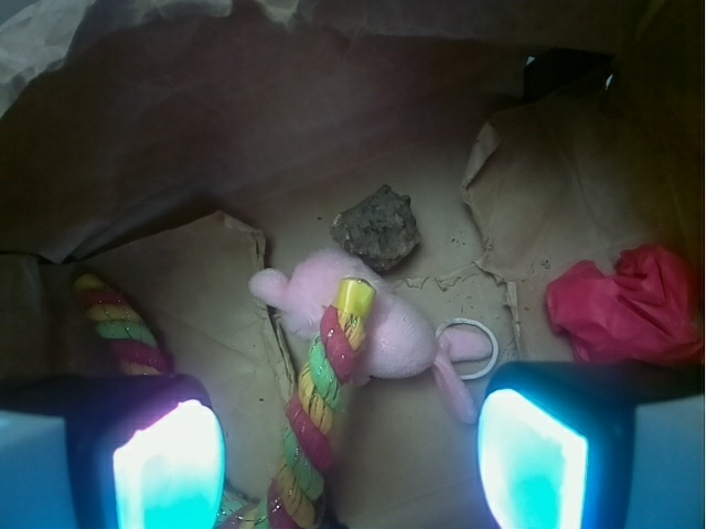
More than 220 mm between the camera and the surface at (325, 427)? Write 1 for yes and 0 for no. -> 0
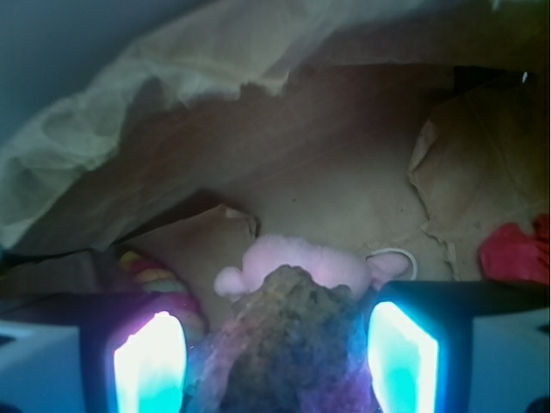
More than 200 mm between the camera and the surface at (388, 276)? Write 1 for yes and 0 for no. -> 0
